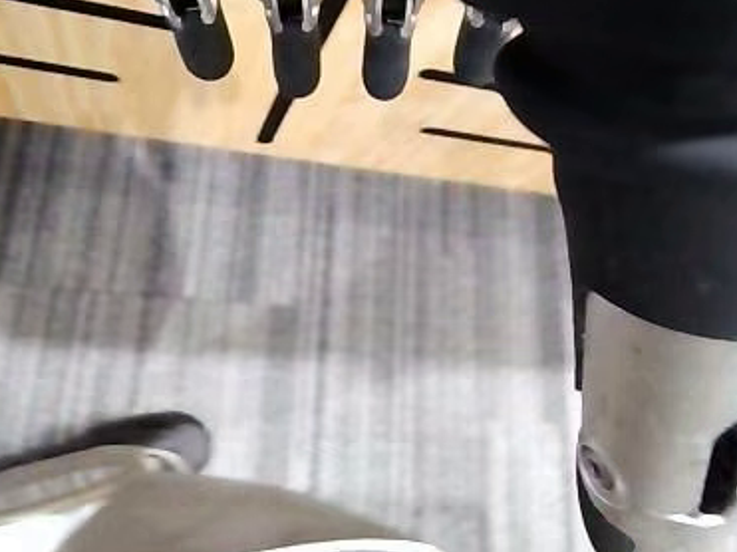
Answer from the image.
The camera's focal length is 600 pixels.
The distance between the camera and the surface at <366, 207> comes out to 72.5 cm.
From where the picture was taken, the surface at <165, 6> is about 14.1 cm away.
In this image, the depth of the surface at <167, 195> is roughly 65.5 cm.
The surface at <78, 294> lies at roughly 61.5 cm from the camera.
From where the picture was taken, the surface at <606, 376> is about 8.5 cm away.
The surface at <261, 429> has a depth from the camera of 65.0 cm.
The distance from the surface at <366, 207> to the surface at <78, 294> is 33.2 cm.
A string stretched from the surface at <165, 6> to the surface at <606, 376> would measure 12.7 cm.
